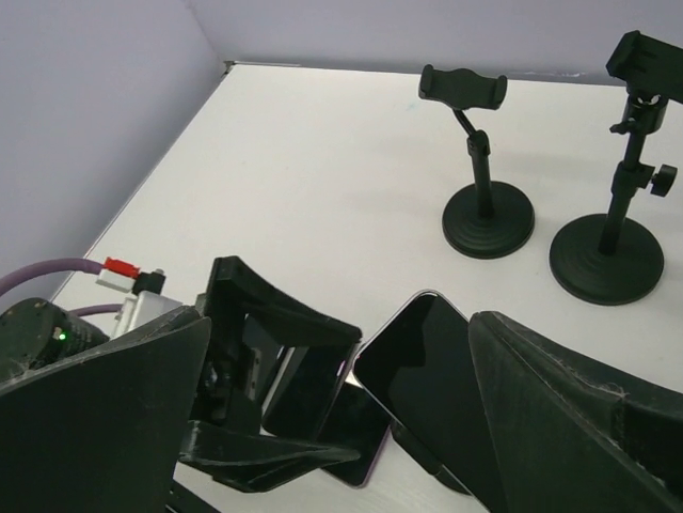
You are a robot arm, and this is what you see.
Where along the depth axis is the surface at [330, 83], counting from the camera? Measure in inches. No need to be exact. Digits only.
33
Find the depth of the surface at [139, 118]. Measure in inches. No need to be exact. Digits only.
35
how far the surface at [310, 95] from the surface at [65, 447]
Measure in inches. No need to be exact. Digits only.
33
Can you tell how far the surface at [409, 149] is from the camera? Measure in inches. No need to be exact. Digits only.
27
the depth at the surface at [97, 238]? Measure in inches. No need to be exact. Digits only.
32
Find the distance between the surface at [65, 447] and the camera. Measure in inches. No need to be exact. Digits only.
3
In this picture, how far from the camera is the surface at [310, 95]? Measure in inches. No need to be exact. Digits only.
33
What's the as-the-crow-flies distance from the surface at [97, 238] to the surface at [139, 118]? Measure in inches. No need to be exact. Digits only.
10
